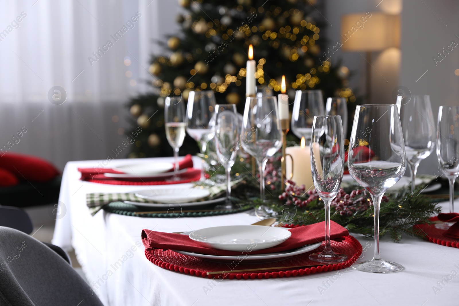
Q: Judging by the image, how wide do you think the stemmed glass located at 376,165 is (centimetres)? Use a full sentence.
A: The span of the stemmed glass located at 376,165 from edge to edge is 8.7 cm.
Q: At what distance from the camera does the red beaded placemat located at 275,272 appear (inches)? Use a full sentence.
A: Measured from the camera, the red beaded placemat located at 275,272 is 40.5 in away.
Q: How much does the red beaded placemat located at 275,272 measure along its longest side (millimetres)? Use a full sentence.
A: The longest visible dimension of the red beaded placemat located at 275,272 is 324 mm.
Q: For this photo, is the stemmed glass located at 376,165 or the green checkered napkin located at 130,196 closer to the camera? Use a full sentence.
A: Of the stemmed glass located at 376,165 and the green checkered napkin located at 130,196, the shallower in depth is the stemmed glass.
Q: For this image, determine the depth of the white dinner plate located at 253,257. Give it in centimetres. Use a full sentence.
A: The camera sees the white dinner plate located at 253,257 at a depth of 106.1 cm.
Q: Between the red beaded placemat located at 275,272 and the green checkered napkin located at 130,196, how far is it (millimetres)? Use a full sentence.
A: distance from the green checkered napkin located at 130,196 to the red beaded placemat located at 275,272 is roughly 581 mm
